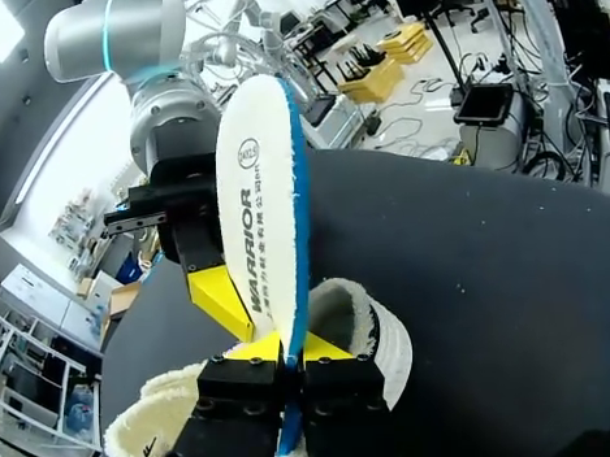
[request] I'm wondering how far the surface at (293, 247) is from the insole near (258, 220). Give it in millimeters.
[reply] 22
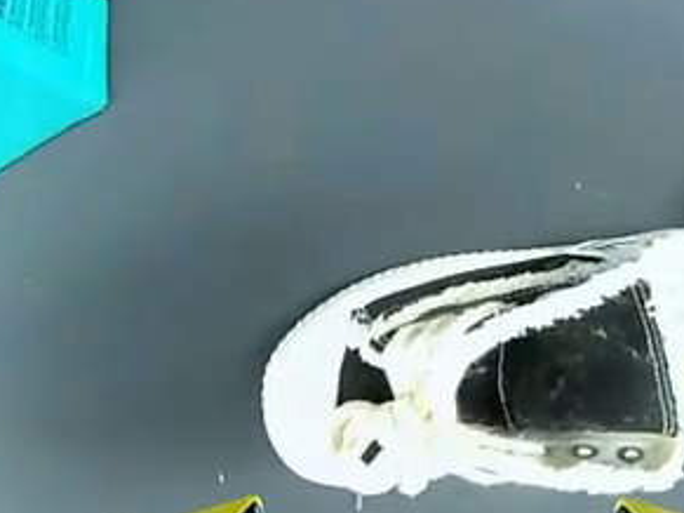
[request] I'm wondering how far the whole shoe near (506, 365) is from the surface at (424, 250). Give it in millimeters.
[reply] 97
